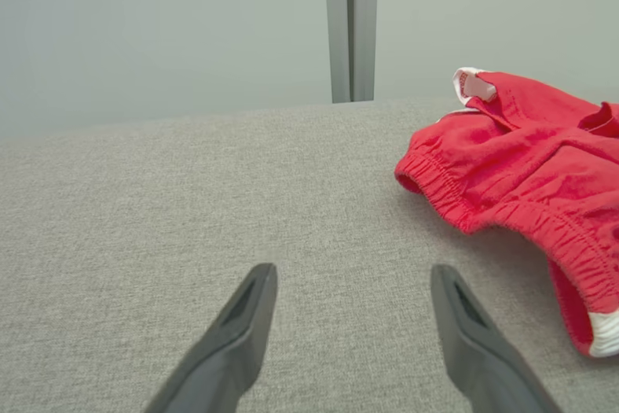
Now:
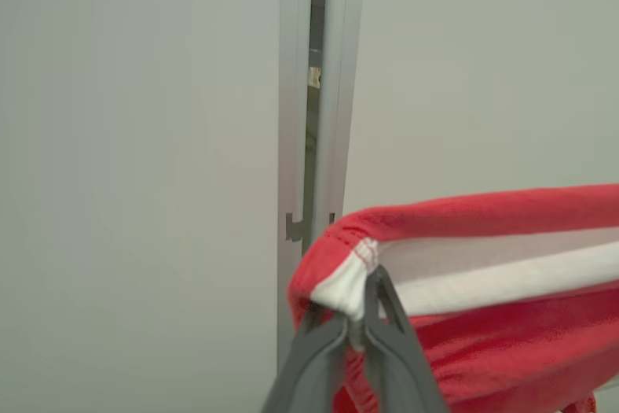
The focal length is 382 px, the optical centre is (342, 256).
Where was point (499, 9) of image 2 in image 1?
out of view
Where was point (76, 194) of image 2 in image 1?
out of view
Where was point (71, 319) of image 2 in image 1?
[159, 25]
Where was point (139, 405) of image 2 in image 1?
[216, 109]
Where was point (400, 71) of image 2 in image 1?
out of view
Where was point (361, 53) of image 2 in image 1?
out of view
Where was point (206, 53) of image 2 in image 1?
out of view
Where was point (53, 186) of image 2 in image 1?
out of view
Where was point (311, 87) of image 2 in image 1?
out of view
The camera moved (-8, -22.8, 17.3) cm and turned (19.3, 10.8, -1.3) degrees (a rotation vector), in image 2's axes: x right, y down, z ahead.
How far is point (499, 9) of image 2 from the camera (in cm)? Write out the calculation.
In image 1: out of view, so can't triangulate
Estimated depth ≈ 43.8 cm
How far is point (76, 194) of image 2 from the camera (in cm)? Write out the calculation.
In image 1: out of view, so can't triangulate
Estimated depth ≈ 37.1 cm
